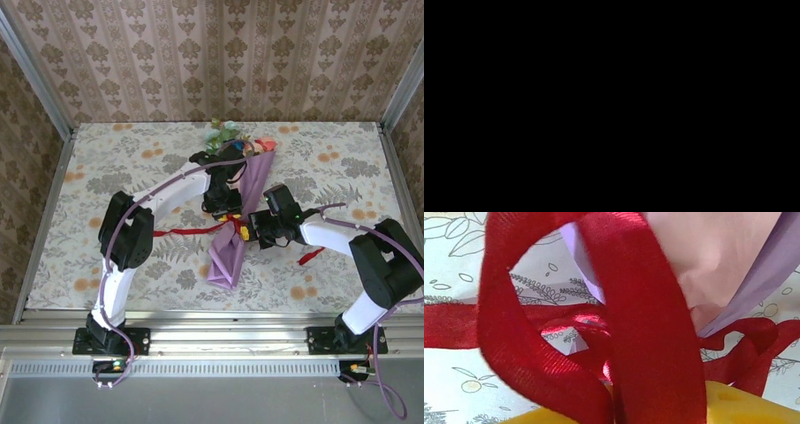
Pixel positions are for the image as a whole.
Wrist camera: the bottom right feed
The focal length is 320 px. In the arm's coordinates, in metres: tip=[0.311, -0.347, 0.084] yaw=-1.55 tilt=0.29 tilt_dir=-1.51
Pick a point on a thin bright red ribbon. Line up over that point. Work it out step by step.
Thin bright red ribbon: pixel (631, 355)
Where the gripper would land: (613, 296)
Offset right in the image ≈ -0.008 m, after correcting for the viewing angle (in raw pixels, the point is right of the landing spot)
Offset up in the image ≈ 0.025 m, after correcting for the viewing angle (in raw pixels, the point is below the landing spot)
Image right, in the arm's axes = (cos(yaw), sin(yaw)) = (cos(-1.55), sin(-1.55)) = (0.021, -1.000)
Image up, in the arm's axes = (-sin(yaw), cos(yaw)) = (1.000, 0.021)
Move = offset right * image right + offset up * image up = -0.008 * (0.021, -1.000) + 0.025 * (1.000, 0.021) = (0.025, 0.009) m
New position = tip + move = (0.311, -0.347) + (0.025, 0.009) = (0.336, -0.338) m
Distance to move = sqrt(0.025^2 + 0.009^2) = 0.027 m
Lined up before moving (within 0.02 m)? 0.027 >= 0.02, so no
